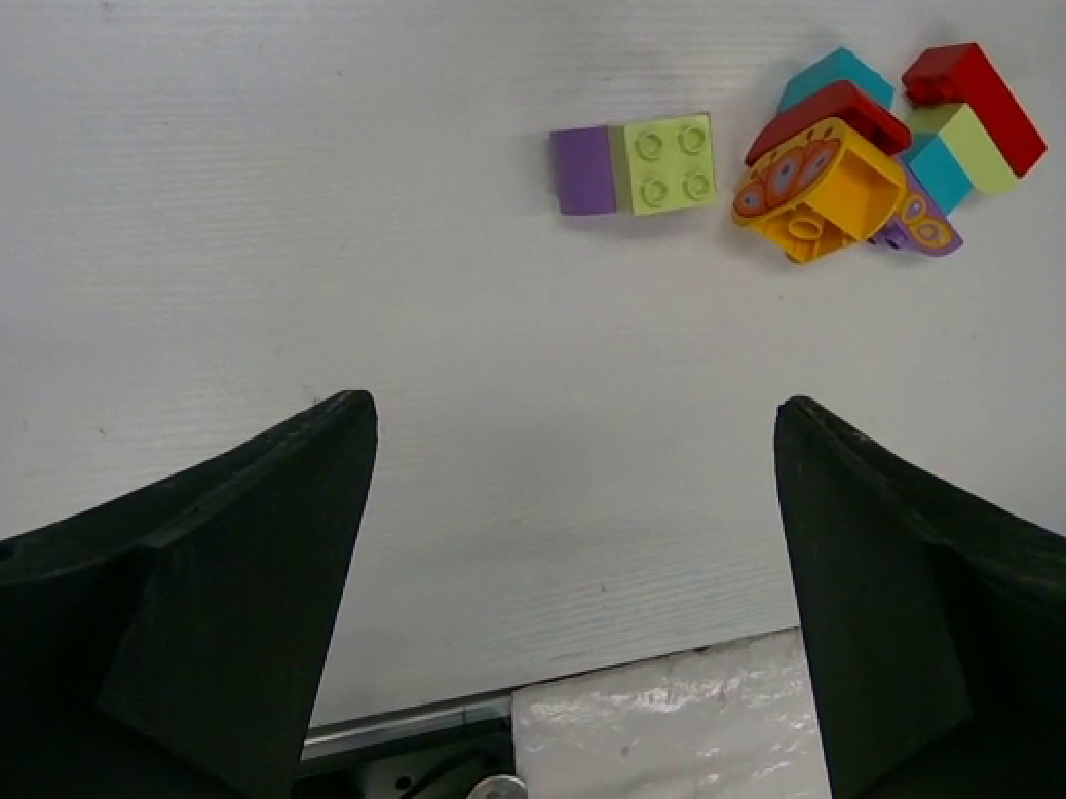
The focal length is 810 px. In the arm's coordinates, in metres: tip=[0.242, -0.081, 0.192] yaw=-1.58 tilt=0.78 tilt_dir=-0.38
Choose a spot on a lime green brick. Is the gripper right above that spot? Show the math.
Lime green brick: at (662, 163)
Going straight down, the gripper lands at: (434, 287)
Offset right in the picture ≈ 0.071 m
Offset up in the picture ≈ 0.048 m
Picture right, in the arm's axes = (cos(yaw), sin(yaw)) = (cos(-1.58), sin(-1.58)) = (-0.009, -1.000)
Picture up, in the arm's axes = (-sin(yaw), cos(yaw)) = (1.000, -0.009)
Move = offset right · picture right + offset up · picture up = 0.071 · (-0.009, -1.000) + 0.048 · (1.000, -0.009) = (0.047, -0.071) m
Target = tip + move = (0.242, -0.081) + (0.047, -0.071) = (0.289, -0.152) m
Length of the move = √(0.047² + (-0.071)²) = 0.085 m
Lined up (within 0.02 m)? 0.085 ≥ 0.02, so no
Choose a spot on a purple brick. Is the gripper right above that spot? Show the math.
Purple brick: at (580, 150)
Going straight down, the gripper lands at: (434, 287)
Offset right in the picture ≈ 0.050 m
Offset up in the picture ≈ 0.052 m
Picture right, in the arm's axes = (cos(yaw), sin(yaw)) = (cos(-1.58), sin(-1.58)) = (-0.009, -1.000)
Picture up, in the arm's axes = (-sin(yaw), cos(yaw)) = (1.000, -0.009)
Move = offset right · picture right + offset up · picture up = 0.050 · (-0.009, -1.000) + 0.052 · (1.000, -0.009) = (0.052, -0.050) m
Target = tip + move = (0.242, -0.081) + (0.052, -0.050) = (0.294, -0.131) m
Length of the move = √(0.052² + (-0.050)²) = 0.072 m
Lined up (within 0.02 m)? 0.072 ≥ 0.02, so no
